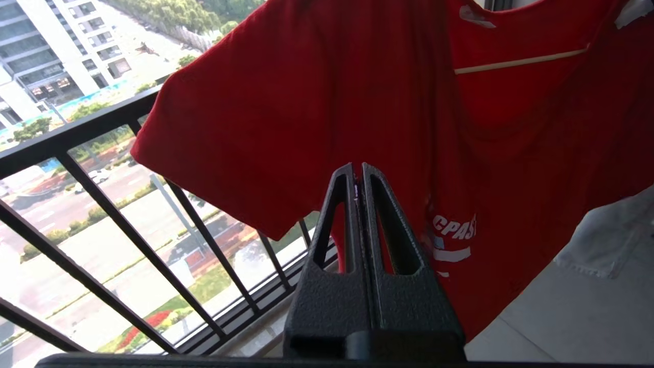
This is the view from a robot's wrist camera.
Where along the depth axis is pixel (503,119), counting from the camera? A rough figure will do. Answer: Approximately 0.31 m.
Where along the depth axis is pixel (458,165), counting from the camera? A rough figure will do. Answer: Approximately 0.30 m.
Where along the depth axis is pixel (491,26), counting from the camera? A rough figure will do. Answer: Approximately 0.27 m.
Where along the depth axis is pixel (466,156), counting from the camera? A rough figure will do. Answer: Approximately 0.31 m.
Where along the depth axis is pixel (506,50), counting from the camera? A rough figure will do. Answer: Approximately 0.28 m.
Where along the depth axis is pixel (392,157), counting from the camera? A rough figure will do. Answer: Approximately 0.29 m.
